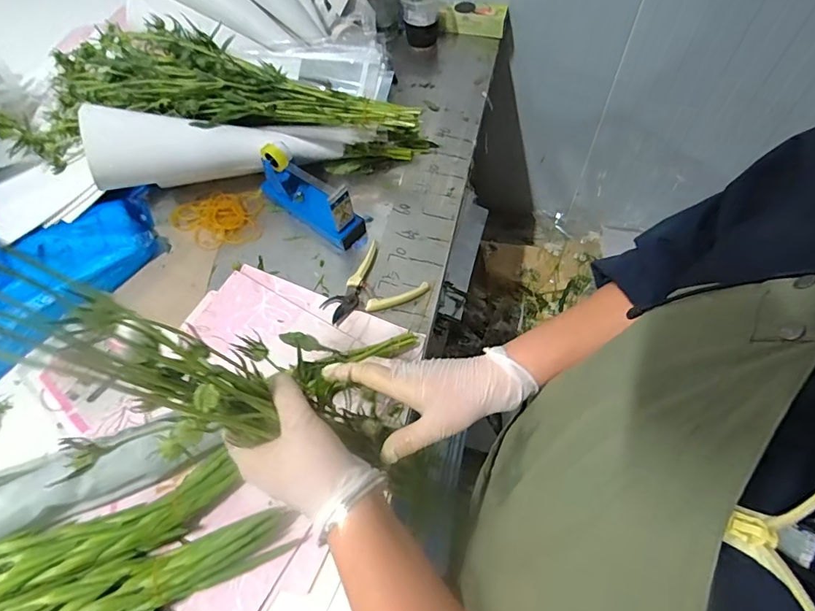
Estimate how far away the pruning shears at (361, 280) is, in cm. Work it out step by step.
Edge pixels: (376, 240), (320, 309)
True span parallel to the image plane: about 14.2 cm
Span in the image = sqrt((376 - 320)^2 + (309 - 240)^2) = 89 px
Focal length: about 460 px
Distance = focal length * true span / span in the image = 460 * 14.2 / 89 = 73.4 cm
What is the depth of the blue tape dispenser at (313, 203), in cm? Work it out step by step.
Edge pixels: (260, 154), (366, 230)
True span parallel to the image plane: about 21.9 cm
Span in the image = sqrt((366 - 260)^2 + (230 - 154)^2) = 130 px
Distance = focal length * true span / span in the image = 460 * 21.9 / 130 = 77.5 cm
